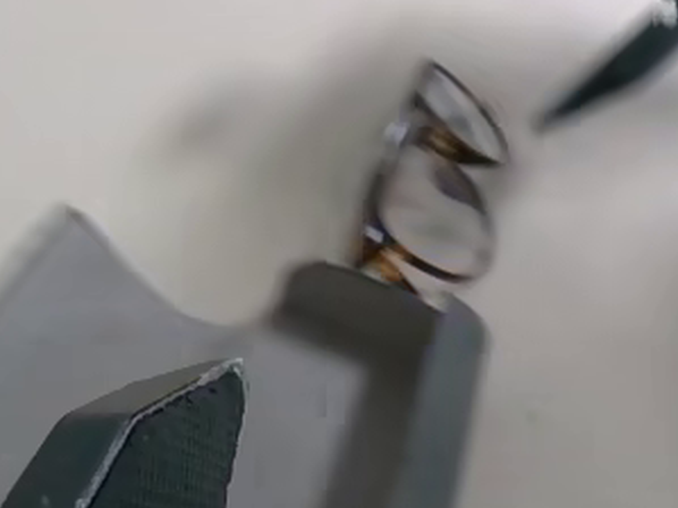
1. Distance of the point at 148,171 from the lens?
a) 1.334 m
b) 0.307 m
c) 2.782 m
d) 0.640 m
b) 0.307 m
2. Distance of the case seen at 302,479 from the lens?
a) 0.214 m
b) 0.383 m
a) 0.214 m
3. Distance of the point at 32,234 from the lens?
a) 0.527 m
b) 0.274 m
b) 0.274 m
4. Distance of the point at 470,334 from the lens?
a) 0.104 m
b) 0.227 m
b) 0.227 m
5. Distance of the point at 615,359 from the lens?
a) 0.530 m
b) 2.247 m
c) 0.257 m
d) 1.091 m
c) 0.257 m
